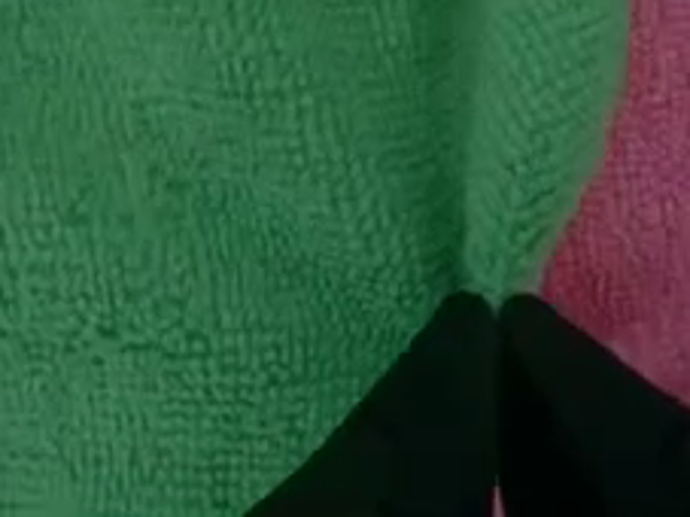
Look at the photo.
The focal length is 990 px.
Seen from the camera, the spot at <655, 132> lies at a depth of 14.8 cm.
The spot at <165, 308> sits 14.0 cm from the camera.
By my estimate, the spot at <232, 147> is 13.6 cm from the camera.
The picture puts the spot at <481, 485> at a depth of 6.7 cm.
